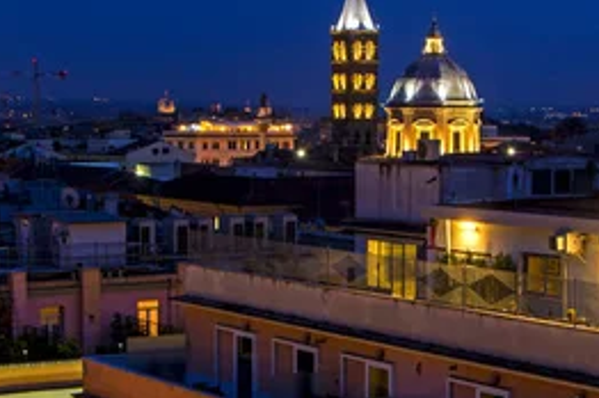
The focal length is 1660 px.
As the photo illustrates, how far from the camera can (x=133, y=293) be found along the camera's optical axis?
33.9 m

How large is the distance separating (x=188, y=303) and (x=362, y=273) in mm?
4073

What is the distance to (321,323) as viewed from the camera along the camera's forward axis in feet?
76.5

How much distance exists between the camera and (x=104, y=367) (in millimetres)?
26504

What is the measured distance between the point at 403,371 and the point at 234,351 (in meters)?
4.49

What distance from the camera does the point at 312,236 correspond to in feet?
131

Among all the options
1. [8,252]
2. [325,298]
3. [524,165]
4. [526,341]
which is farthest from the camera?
[8,252]

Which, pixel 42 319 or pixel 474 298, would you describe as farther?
pixel 42 319

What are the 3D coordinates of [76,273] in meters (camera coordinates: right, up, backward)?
(-4.47, -1.49, -33.29)

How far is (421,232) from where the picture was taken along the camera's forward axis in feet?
97.1

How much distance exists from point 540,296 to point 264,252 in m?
6.43

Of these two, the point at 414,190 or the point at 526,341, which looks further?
the point at 414,190

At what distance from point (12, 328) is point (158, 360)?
538 cm

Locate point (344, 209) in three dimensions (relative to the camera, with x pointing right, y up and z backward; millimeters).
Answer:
(2011, -465, -74935)

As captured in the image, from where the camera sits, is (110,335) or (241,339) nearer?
(241,339)

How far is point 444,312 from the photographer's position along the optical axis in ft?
68.8

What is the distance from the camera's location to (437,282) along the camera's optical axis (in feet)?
70.4

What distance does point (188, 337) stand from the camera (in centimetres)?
2669

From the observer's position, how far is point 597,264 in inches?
863

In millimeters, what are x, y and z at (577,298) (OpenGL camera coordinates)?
(3287, -1177, -19652)

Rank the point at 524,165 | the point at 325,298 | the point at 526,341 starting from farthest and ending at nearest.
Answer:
the point at 524,165
the point at 325,298
the point at 526,341

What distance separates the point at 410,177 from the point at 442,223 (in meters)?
6.56

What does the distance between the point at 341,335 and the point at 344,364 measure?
0.53 meters
